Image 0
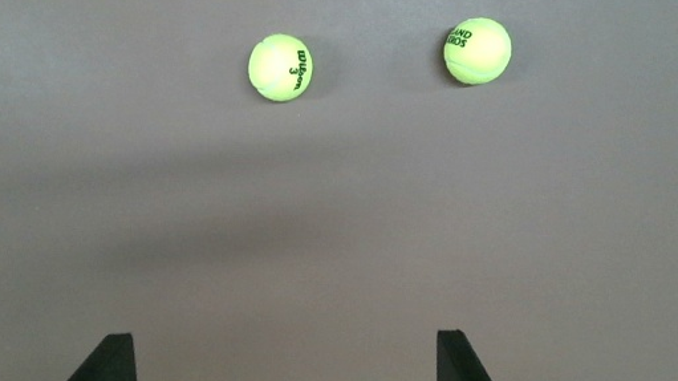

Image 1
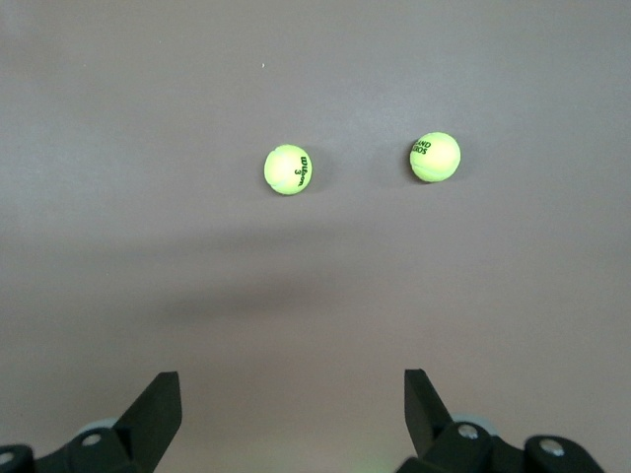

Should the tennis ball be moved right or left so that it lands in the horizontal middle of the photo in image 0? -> Left.
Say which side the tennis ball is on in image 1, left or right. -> Right.
